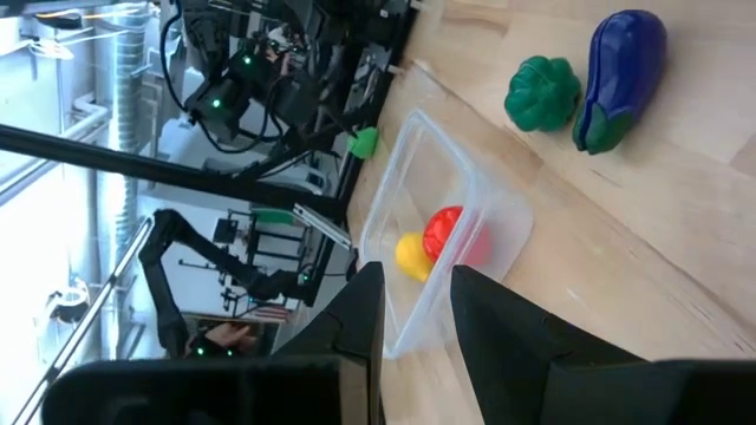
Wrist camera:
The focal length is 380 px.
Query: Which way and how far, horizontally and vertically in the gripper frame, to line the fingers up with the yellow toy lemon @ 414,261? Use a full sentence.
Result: To center the yellow toy lemon @ 414,261 on the tool axis, the gripper moves 0.027 meters right and 0.116 meters down.
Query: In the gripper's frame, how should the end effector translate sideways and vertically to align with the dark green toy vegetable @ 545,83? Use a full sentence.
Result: To line the gripper up with the dark green toy vegetable @ 545,83 in its own frame, it should move 0.097 meters right and 0.050 meters up.
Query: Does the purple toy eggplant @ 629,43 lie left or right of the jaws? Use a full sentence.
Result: To center on the purple toy eggplant @ 629,43, the arm must translate right.
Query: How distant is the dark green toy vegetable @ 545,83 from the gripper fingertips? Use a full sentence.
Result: The gap between the jaw tips and the dark green toy vegetable @ 545,83 is about 0.193 meters.
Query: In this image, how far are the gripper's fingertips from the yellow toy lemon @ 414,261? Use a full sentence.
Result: The gap from the gripper tips to the yellow toy lemon @ 414,261 is around 0.265 meters.
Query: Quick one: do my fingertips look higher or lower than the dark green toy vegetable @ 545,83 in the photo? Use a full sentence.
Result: The fingertips are lower in the photo.
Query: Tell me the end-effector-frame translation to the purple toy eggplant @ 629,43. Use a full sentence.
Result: In the end effector's own frame, reaching the purple toy eggplant @ 629,43 takes a move of 0.119 meters right, 0.070 meters up and 0.116 meters forward.
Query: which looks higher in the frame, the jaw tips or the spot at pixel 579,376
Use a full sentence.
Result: The jaw tips are higher in the frame.
